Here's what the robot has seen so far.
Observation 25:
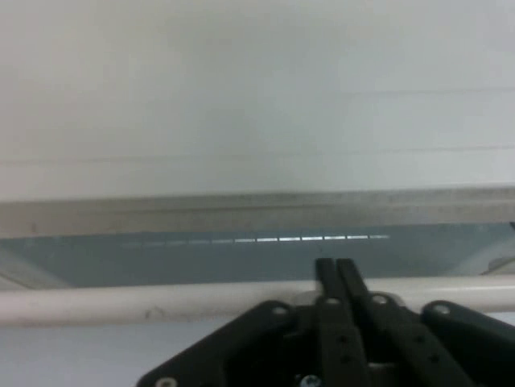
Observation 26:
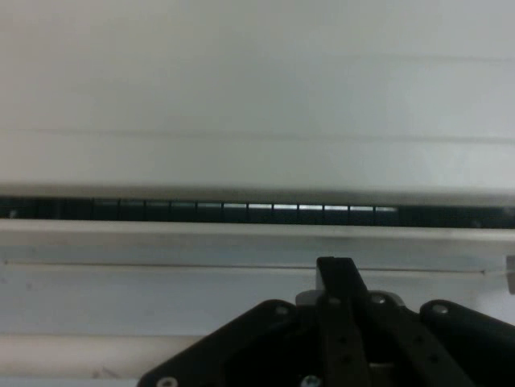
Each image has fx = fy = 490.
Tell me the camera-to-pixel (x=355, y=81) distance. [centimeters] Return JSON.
{"value_cm": 20.0}
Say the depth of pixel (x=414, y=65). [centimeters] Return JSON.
{"value_cm": 20.3}
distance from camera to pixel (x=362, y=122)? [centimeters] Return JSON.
{"value_cm": 19.6}
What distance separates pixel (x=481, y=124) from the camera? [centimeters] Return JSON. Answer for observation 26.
{"value_cm": 19.7}
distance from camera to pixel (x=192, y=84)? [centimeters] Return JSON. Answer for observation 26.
{"value_cm": 20.0}
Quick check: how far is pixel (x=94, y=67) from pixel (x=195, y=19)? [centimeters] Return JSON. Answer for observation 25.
{"value_cm": 6.2}
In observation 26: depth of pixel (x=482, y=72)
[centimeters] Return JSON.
{"value_cm": 20.3}
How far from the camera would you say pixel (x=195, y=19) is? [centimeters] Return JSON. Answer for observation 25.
{"value_cm": 27.4}
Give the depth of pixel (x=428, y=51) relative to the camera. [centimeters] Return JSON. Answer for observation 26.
{"value_cm": 20.5}
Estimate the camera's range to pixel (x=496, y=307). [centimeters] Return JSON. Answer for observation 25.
{"value_cm": 24.5}
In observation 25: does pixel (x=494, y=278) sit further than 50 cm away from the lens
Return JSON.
{"value": false}
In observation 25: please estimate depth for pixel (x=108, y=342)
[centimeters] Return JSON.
{"value_cm": 51.9}
